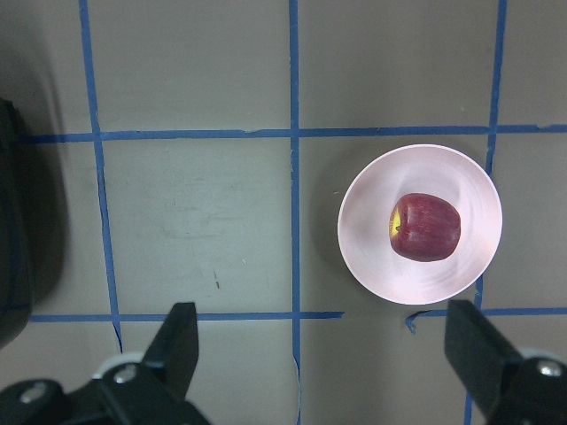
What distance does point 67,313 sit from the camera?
54.9 centimetres

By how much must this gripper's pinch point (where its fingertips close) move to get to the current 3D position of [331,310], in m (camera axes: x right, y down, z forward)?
(0.043, 0.094, 0.391)

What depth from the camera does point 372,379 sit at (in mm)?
571

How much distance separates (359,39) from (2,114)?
16.56 inches

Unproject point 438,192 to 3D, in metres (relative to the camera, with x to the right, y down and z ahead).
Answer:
(0.183, -0.023, 0.516)

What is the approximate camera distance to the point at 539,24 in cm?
48.1

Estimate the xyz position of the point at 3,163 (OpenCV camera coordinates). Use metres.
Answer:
(-0.319, -0.053, 0.459)

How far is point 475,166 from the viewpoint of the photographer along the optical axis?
1.588ft

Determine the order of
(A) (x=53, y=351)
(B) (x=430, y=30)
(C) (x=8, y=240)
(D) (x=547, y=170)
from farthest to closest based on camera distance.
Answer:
(A) (x=53, y=351) > (D) (x=547, y=170) > (B) (x=430, y=30) > (C) (x=8, y=240)

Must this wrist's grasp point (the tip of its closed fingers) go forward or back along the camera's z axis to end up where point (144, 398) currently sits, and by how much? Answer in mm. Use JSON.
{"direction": "back", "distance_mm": 69}

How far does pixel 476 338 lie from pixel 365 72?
42.2 cm

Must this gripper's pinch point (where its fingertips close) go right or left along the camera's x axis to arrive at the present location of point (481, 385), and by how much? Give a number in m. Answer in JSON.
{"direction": "right", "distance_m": 0.043}

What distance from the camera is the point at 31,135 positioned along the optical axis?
502mm

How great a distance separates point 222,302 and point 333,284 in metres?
0.148

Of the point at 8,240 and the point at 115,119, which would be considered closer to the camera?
the point at 8,240

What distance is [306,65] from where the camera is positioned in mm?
488

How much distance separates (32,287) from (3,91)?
236mm

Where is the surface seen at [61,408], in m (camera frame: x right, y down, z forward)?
(-0.052, 0.045, 0.094)

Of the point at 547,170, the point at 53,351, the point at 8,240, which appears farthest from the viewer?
the point at 53,351

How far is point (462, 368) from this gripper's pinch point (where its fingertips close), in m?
0.052

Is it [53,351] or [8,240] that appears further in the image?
[53,351]

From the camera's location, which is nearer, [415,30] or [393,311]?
[415,30]

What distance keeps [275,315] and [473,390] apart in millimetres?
442

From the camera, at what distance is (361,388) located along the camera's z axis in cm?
57.4

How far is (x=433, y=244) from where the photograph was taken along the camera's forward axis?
1.474ft

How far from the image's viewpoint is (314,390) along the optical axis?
1.883 feet

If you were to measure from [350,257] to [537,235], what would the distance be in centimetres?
24.6
